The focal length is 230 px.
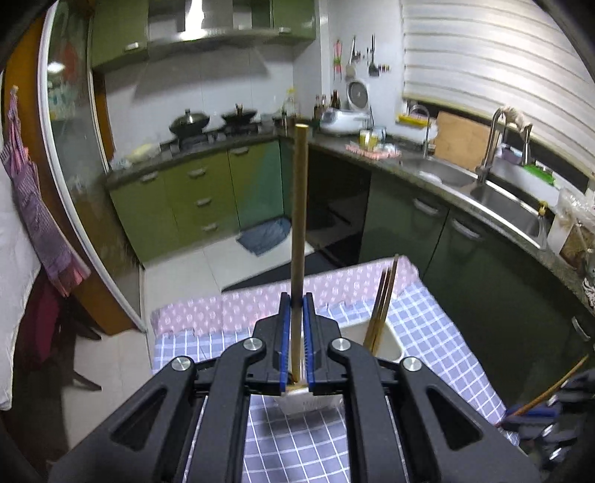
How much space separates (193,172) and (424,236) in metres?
1.41

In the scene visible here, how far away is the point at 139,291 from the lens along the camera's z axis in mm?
1314

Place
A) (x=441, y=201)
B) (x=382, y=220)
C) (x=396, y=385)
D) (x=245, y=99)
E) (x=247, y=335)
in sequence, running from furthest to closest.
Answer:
1. (x=245, y=99)
2. (x=382, y=220)
3. (x=441, y=201)
4. (x=247, y=335)
5. (x=396, y=385)

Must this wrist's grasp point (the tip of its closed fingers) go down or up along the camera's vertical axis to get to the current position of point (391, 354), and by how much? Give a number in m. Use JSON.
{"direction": "down", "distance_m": 0.088}

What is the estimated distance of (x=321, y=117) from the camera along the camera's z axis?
4.597ft

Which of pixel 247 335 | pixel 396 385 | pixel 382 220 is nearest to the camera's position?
pixel 396 385

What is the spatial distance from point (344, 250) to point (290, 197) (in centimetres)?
65.9

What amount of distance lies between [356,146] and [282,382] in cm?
123.5

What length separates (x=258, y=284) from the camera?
1.46 meters

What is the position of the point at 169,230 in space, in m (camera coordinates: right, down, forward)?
(-0.935, -0.099, 1.516)

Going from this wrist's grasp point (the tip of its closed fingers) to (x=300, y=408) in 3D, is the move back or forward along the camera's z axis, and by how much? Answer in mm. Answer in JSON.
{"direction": "forward", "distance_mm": 115}

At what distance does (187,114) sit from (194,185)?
0.54 m

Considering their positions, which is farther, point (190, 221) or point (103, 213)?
point (190, 221)

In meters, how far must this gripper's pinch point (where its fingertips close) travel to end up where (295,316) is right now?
0.009

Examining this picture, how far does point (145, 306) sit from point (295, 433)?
1.47 meters

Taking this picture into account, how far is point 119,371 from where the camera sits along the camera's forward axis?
2.890 ft

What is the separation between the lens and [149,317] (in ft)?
4.00

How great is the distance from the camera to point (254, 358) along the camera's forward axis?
0.246 ft

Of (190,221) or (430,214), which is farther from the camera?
(190,221)

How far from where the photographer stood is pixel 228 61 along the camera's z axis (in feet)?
4.73

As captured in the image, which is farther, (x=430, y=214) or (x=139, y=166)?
(x=139, y=166)

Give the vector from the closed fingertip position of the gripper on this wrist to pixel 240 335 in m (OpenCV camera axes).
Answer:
(-0.101, 0.136, 0.266)

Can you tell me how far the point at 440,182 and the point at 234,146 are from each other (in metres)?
1.28

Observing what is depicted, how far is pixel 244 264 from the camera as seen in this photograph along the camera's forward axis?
1.63m

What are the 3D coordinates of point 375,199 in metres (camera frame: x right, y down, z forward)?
(0.371, -0.207, 1.000)

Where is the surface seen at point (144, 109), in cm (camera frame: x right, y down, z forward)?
(-122.3, -109.9, 131.5)

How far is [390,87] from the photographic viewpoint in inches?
46.07
